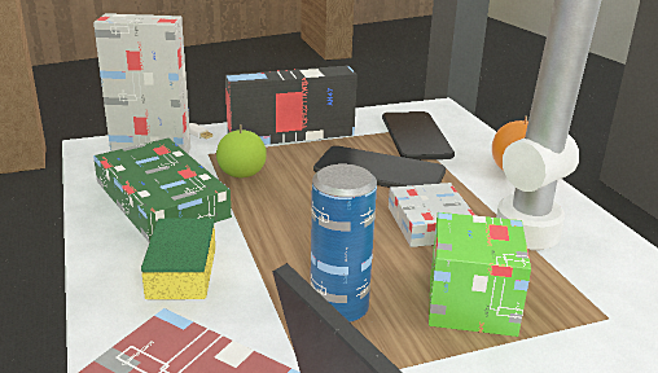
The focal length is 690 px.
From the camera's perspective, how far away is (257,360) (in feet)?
1.659

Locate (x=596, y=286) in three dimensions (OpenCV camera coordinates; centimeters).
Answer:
(25.7, 9.6, 66.2)

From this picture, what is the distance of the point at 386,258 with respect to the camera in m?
0.694

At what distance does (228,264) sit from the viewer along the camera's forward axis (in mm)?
678

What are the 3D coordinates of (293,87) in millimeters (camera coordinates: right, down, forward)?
(-47, -130, 898)

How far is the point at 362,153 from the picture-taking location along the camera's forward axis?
88.8cm

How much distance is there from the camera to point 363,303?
1.962 feet

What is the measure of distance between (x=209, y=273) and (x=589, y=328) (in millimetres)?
347

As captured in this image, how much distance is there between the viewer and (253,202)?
2.577ft

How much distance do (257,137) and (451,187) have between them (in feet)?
0.776

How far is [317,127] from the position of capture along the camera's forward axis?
3.073 ft

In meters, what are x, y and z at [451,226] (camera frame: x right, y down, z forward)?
(0.109, 0.035, 0.615)

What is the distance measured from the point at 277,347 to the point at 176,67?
0.390m

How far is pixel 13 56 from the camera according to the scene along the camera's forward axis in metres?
2.308

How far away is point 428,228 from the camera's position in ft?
2.313
